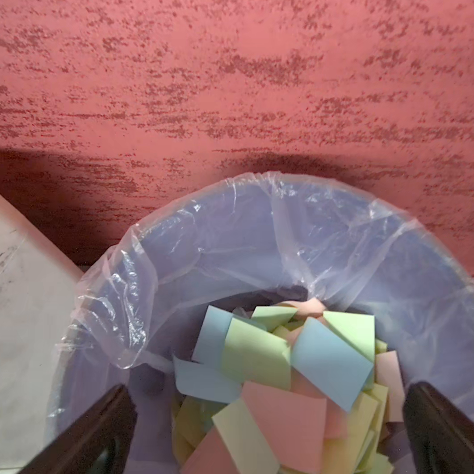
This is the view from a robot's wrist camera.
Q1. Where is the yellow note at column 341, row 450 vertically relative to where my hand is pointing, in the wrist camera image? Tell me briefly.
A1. Just 0.165 m down.

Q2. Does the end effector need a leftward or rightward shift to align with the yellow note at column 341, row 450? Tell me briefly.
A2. Right, as far as I can tell.

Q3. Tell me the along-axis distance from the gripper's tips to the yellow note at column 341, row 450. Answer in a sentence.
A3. The yellow note at column 341, row 450 is 0.080 m ahead.

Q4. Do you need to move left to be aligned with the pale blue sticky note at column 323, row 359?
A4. No.

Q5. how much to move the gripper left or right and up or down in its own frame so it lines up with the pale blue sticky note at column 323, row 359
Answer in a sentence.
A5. You'd move 0.052 m right and 0.136 m down.

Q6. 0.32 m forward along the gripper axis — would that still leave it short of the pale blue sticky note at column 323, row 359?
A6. No.

